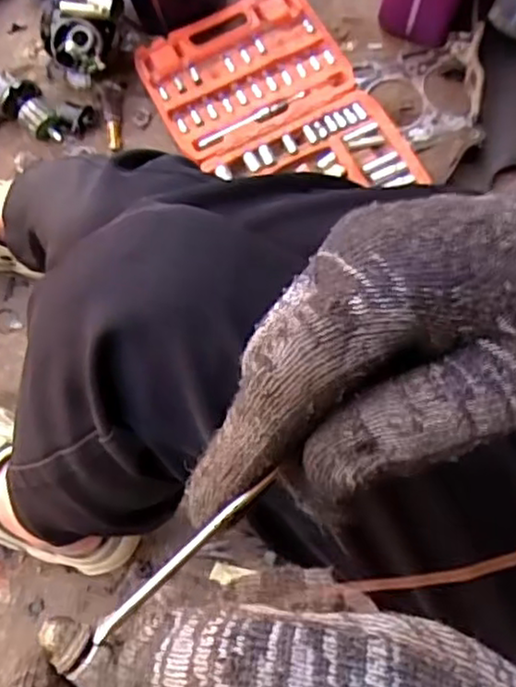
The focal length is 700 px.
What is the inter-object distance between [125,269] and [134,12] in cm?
70.1

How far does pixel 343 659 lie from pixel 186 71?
2.724 ft

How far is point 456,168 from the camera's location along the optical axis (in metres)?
0.83

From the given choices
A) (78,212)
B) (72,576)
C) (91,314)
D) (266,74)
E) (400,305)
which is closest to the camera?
(400,305)

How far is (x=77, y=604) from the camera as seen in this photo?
2.449ft

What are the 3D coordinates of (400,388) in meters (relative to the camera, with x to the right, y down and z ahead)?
(0.038, 0.012, 0.193)

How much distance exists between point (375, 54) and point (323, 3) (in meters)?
0.14

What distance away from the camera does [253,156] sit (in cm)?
83.3

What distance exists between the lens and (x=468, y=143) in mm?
823

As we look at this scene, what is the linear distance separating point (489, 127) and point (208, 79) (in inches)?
13.88

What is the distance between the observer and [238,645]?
0.497ft

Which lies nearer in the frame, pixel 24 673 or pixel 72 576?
pixel 24 673

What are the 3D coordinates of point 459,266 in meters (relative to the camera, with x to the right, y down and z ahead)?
(0.052, -0.020, 0.183)

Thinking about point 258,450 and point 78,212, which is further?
point 78,212

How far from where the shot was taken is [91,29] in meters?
0.80

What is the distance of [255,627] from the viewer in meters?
0.15

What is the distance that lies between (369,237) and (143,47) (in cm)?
77.8

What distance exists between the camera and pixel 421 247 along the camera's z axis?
7.27 inches

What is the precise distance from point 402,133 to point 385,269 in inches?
29.65

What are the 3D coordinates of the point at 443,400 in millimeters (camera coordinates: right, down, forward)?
(49, 15, 189)

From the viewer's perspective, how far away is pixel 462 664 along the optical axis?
0.16 m

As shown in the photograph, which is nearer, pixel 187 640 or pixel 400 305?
pixel 187 640

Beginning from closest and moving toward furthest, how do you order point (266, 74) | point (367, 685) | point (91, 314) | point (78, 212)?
point (367, 685), point (91, 314), point (78, 212), point (266, 74)
